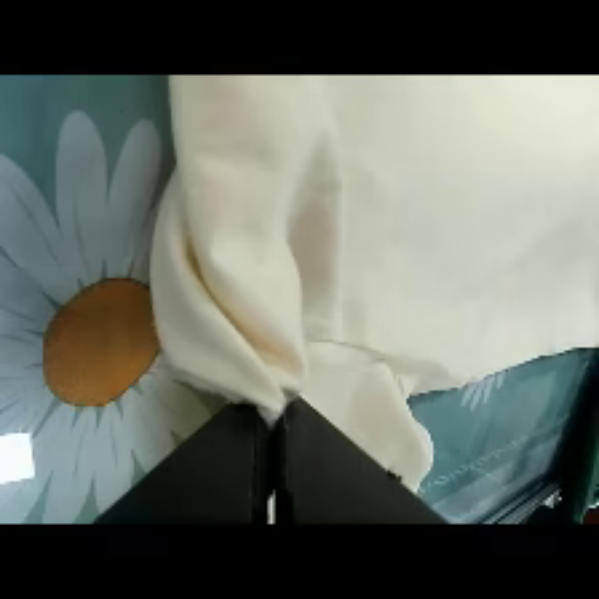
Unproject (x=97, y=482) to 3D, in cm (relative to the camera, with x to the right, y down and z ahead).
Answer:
(-5.5, 5.2, 19.4)

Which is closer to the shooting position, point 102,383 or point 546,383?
point 102,383

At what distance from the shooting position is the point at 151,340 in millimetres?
191

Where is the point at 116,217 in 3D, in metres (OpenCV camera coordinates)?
(-0.042, -0.024, 0.167)

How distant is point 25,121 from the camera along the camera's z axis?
0.141 m

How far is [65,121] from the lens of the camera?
0.147 m

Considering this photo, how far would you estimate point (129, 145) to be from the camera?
162 millimetres

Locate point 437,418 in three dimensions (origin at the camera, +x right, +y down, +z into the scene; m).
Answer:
(0.094, 0.065, 0.383)

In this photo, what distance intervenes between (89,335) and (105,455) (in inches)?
1.65

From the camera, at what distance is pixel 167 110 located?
167 millimetres

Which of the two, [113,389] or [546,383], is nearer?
[113,389]

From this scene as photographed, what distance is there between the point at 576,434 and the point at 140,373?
63.5 centimetres

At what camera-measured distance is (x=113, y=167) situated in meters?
0.161

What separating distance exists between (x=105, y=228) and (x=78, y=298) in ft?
0.064

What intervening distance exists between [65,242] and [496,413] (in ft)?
1.262

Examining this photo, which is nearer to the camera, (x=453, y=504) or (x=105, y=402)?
(x=105, y=402)

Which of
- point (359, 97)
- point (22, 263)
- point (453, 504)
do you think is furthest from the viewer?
point (453, 504)

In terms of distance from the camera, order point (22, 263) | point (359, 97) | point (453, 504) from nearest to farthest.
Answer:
point (22, 263) → point (359, 97) → point (453, 504)

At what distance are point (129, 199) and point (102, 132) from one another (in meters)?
0.019

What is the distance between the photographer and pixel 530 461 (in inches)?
23.48

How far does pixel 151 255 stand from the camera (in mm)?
176

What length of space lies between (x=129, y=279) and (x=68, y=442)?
0.162 feet

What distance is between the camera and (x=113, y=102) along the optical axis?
0.154 m
